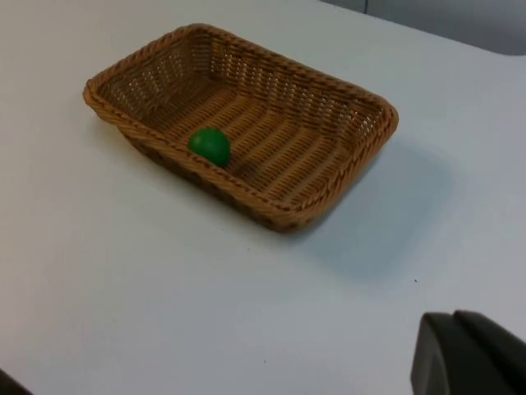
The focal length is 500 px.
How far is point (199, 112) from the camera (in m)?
0.61
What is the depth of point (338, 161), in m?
0.56
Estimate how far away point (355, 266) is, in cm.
47.0
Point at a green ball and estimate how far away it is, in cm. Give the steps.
Pixel: (209, 143)
Endpoints: (194, 133), (230, 154)
Size in the image = √((230 − 194)² + (154 − 133)²) = 42 px
Physical size ≈ 4.2 cm
Depth = focal length × physical size / size in the image = 500 × 4.2 / 42 = 50.0 cm
